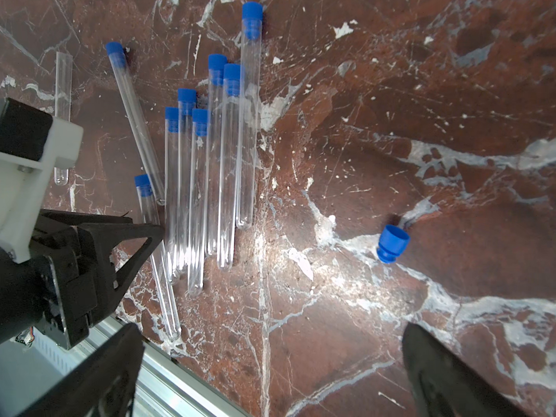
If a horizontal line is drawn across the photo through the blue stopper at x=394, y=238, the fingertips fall below it.
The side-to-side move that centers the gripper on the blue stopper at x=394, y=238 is 7.5 cm right.
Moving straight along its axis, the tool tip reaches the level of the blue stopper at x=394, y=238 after 6.8 cm.
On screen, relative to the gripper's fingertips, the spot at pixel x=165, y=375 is lower.
